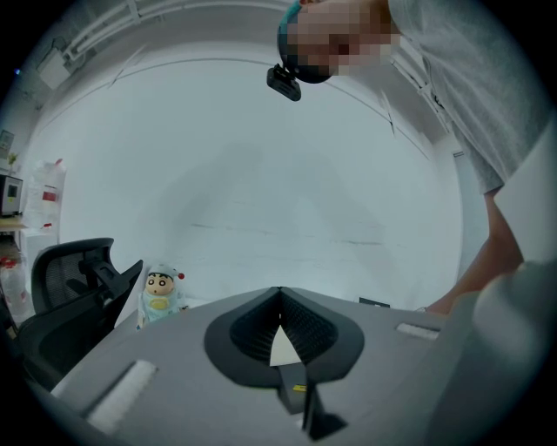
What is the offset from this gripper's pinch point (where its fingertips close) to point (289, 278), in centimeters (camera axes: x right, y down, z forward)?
(3.9, 17.9, 43.0)

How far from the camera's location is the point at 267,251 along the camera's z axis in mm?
523

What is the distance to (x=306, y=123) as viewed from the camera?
1.903 feet

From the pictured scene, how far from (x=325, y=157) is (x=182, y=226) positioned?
715mm

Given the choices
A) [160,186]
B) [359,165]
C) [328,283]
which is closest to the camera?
[160,186]

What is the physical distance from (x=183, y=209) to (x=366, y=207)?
0.889 metres

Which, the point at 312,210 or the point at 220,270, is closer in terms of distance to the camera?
the point at 220,270

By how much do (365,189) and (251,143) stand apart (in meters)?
0.644

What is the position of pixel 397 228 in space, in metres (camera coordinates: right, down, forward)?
(0.808, 0.030, 0.715)

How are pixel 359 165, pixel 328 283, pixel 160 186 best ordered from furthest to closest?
pixel 359 165 → pixel 328 283 → pixel 160 186

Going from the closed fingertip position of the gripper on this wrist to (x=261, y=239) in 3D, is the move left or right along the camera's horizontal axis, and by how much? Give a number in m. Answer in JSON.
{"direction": "left", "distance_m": 0.075}

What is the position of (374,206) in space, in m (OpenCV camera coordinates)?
(0.561, -0.101, 0.664)

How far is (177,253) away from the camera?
0.445m

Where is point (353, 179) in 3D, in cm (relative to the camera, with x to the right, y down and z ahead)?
(40.6, -24.4, 63.2)

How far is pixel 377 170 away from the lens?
68.3 centimetres

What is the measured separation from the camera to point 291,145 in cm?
55.7

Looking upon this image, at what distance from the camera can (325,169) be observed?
59.3 centimetres

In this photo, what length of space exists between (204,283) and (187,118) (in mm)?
757

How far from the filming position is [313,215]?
571 mm

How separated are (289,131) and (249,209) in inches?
16.88

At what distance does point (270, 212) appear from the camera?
0.529 metres

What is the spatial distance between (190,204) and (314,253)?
56.0 cm

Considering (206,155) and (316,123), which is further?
(316,123)

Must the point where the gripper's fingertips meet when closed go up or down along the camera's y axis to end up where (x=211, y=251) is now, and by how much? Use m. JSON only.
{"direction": "down", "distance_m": 0.053}

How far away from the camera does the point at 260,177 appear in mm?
523

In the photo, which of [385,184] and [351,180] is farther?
[385,184]

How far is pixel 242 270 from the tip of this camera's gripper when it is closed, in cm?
43.8
